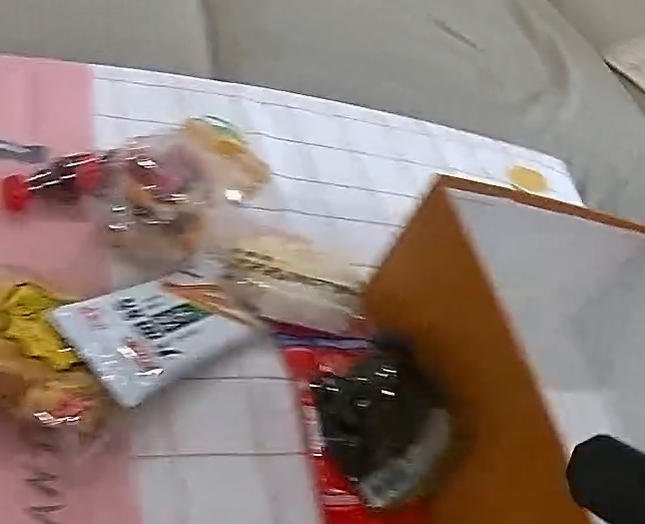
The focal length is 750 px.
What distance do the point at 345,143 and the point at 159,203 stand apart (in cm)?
25.0

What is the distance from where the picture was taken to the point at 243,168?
484 mm

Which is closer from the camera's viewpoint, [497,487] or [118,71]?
[497,487]

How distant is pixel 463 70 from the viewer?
821 mm

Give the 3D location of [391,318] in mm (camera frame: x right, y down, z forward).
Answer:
(41, 33, 440)

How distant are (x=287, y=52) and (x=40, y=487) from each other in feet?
1.662

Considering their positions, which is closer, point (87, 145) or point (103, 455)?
point (103, 455)

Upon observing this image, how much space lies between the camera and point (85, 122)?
510 millimetres

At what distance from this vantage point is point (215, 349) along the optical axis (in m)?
0.396

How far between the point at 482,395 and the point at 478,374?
0.038 ft

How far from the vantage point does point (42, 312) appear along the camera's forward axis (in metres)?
0.350

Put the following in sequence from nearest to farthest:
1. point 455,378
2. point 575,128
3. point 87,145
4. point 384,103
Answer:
point 455,378 → point 87,145 → point 384,103 → point 575,128

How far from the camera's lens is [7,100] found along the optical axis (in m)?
0.497

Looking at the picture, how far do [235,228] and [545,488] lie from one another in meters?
0.247

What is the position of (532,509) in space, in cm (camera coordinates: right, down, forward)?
(9.5, 10.8, 31.2)

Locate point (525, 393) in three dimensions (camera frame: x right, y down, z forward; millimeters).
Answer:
(93, 58, 330)

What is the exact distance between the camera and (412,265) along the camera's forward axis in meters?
0.427

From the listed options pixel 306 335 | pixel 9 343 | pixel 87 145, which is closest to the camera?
pixel 9 343

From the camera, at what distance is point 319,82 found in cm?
69.5

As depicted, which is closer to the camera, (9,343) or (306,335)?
(9,343)

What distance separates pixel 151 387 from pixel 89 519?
7.0 centimetres

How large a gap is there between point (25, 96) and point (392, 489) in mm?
371

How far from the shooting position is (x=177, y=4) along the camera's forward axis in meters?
0.700
